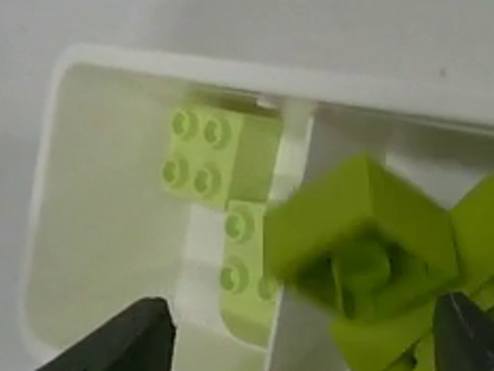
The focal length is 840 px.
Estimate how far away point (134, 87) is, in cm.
27.2
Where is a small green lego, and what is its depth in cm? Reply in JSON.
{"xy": [361, 242], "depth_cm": 20.3}
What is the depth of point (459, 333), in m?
0.121
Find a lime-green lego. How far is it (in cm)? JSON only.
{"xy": [221, 151], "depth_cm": 26.5}
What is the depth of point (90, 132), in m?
0.266
